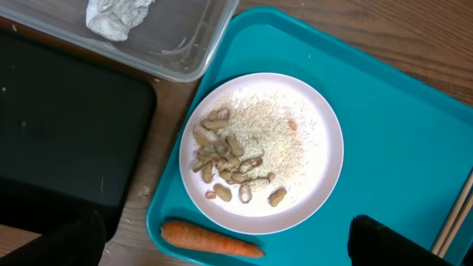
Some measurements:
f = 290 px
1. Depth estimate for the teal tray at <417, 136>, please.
0.357 m
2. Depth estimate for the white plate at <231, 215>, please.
0.340 m
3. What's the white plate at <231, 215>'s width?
0.186 m
